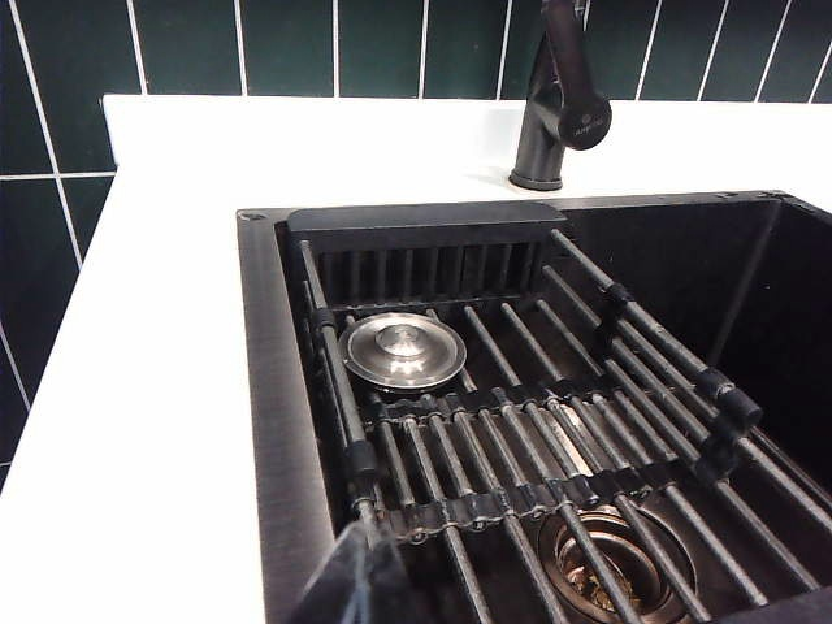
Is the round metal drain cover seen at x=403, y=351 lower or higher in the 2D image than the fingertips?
Higher.
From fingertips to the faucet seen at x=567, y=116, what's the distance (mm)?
Approx. 403 mm.
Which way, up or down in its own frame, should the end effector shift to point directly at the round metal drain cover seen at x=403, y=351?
Down.
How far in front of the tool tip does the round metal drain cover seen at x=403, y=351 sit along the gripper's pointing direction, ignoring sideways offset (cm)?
Approx. 25.7 cm.
